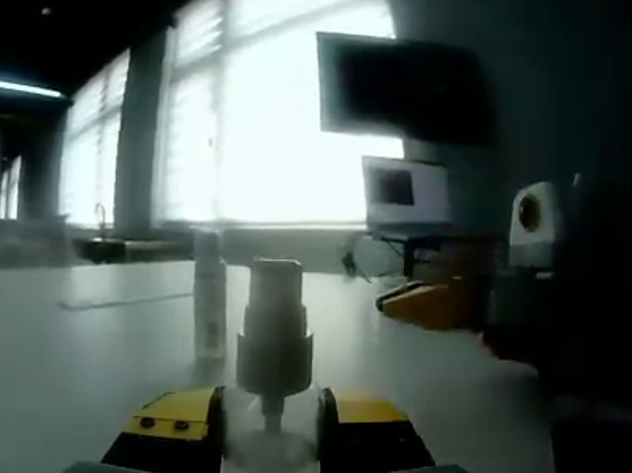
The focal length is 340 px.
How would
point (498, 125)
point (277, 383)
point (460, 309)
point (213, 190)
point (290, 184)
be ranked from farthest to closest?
1. point (213, 190)
2. point (290, 184)
3. point (498, 125)
4. point (460, 309)
5. point (277, 383)

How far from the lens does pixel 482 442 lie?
156 millimetres

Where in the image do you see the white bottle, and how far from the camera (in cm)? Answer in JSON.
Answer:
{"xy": [211, 291], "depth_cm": 27.9}

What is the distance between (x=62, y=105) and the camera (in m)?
3.393

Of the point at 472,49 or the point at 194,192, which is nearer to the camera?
the point at 472,49

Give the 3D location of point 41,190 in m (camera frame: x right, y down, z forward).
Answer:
(-3.838, -0.700, 3.622)

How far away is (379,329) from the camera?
426mm

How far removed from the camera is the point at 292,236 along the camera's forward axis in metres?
1.634

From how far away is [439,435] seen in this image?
17.0 cm

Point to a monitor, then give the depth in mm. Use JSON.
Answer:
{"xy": [396, 86], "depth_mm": 1019}

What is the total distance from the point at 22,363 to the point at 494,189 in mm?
1227

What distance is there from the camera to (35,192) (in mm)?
3619

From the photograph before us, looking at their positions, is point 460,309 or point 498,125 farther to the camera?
point 498,125

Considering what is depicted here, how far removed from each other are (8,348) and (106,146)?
3093 millimetres

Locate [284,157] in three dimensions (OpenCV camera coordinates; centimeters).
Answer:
(-15.2, -39.8, 166.9)

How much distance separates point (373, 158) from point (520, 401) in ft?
2.965

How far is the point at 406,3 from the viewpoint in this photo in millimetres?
1204

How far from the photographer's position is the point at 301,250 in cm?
160.3

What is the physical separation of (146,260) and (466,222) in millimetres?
1600
